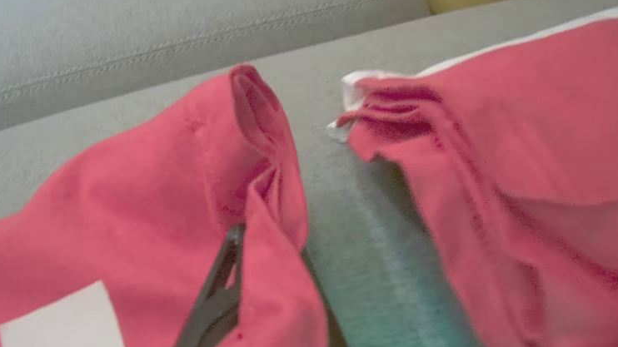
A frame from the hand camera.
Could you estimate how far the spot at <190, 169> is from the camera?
About 11.4 centimetres

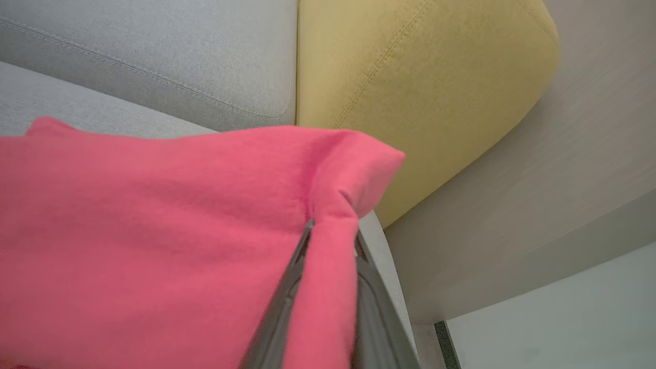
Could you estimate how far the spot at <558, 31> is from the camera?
About 42.7 centimetres

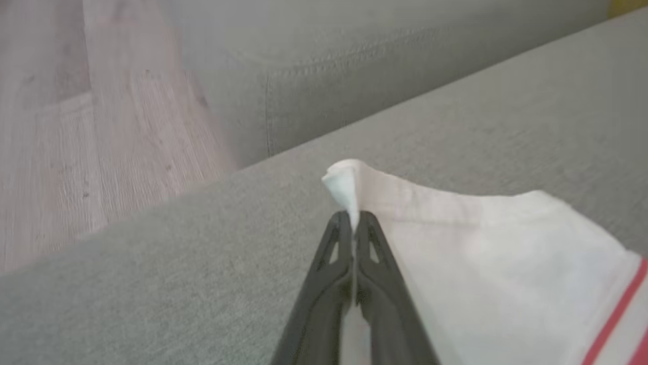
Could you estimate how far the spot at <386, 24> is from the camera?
About 33.4 centimetres

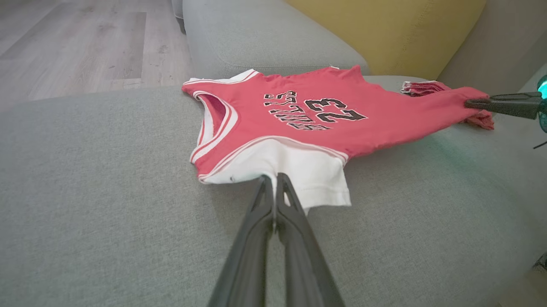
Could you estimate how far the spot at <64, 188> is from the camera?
About 21.3 centimetres

